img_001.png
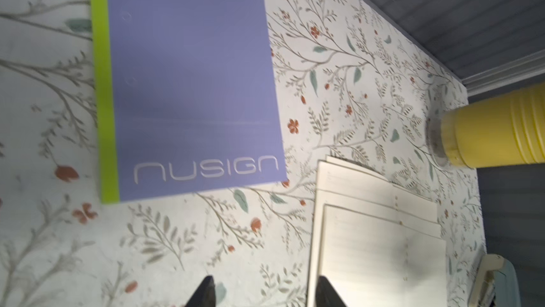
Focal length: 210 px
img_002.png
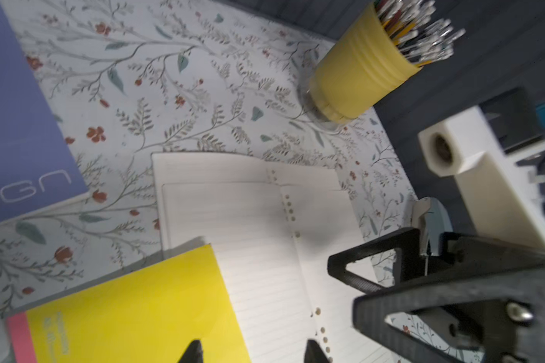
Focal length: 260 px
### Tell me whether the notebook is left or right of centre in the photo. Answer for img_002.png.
left

